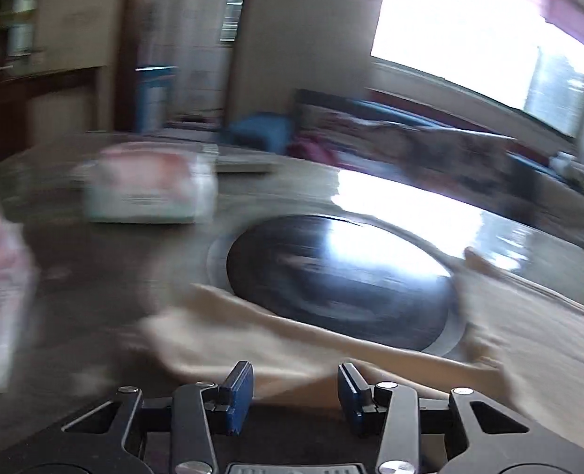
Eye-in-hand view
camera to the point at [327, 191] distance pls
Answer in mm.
490 mm.
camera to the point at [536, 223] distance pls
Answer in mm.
1740 mm.
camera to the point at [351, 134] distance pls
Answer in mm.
1754 mm.
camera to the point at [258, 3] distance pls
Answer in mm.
1686 mm.
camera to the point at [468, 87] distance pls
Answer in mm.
2410 mm.
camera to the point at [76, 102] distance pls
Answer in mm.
1951 mm.
